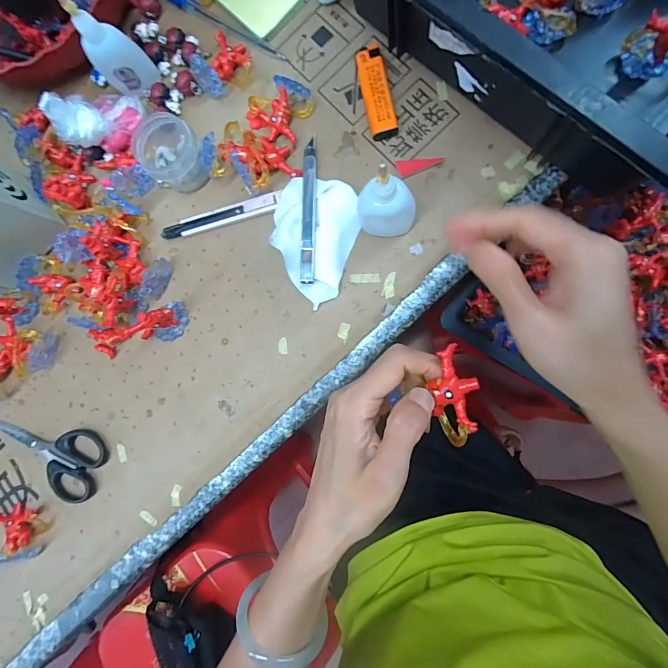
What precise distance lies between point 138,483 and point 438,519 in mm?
291

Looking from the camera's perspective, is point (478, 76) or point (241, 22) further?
point (241, 22)

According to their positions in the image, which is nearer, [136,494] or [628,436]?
[628,436]

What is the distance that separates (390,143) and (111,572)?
18.80 inches

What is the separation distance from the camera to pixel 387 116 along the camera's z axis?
1.048ft

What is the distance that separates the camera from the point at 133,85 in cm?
35.6

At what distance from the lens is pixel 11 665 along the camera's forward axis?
15.01 inches

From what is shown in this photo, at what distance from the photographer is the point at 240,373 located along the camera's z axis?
1.125ft

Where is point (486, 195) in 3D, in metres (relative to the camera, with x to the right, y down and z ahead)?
(0.129, -0.117, 0.316)

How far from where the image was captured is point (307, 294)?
32.7 centimetres

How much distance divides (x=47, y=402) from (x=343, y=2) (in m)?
0.479

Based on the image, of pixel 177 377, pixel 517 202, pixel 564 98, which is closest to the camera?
pixel 564 98

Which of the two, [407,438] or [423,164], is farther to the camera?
[423,164]

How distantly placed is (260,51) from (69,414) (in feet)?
1.293

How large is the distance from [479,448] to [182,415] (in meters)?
0.370

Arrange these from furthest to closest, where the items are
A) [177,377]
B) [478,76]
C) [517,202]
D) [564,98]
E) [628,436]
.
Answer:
[177,377] > [517,202] > [478,76] > [564,98] > [628,436]

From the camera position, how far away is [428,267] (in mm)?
322

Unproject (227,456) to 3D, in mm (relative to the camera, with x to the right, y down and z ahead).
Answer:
(-97, 111, 345)

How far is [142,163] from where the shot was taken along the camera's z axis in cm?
33.0

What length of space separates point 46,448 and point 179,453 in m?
0.144

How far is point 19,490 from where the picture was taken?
381 millimetres

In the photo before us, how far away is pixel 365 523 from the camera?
0.210m

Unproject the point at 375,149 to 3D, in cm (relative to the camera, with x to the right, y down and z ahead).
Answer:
(3.7, -16.3, 33.1)
